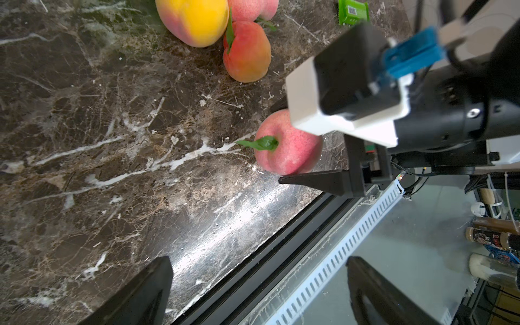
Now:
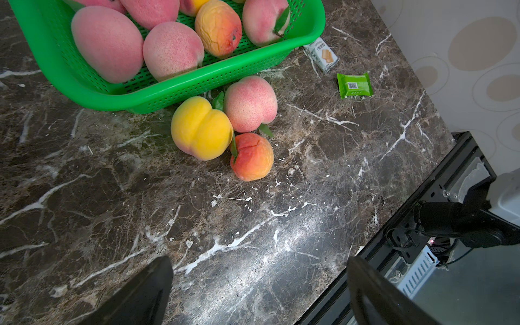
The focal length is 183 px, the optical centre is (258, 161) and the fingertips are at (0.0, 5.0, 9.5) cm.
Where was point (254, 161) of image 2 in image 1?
[253, 47]
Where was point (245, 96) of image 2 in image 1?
out of view
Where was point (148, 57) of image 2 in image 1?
out of view
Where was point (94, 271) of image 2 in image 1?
[59, 152]
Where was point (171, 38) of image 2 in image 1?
out of view
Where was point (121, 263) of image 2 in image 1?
[93, 148]
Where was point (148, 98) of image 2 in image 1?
out of view
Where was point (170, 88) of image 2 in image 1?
out of view
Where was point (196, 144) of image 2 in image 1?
[187, 10]
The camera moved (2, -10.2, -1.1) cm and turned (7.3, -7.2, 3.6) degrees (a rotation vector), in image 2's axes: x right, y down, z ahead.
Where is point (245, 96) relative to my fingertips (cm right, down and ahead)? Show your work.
Match in image 1: out of view, so can't triangulate
Depth ≈ 25.4 cm
Right of the camera ≈ -1.8 cm
Down from the camera ≈ -8.5 cm
From the fingertips = (right, down, depth) - fingertips = (-1.8, -8.5, 25.4) - (0.0, 5.0, 9.5) = (-1.8, -13.5, 15.9) cm
Between the fingers? no
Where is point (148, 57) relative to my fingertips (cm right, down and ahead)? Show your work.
Match in image 1: out of view, so can't triangulate
Depth ≈ 23.8 cm
Right of the camera ≈ -14.4 cm
Down from the camera ≈ -12.8 cm
From the fingertips = (right, down, depth) - fingertips = (-14.4, -12.8, 23.8) - (0.0, 5.0, 9.5) = (-14.4, -17.8, 14.3) cm
Between the fingers? no
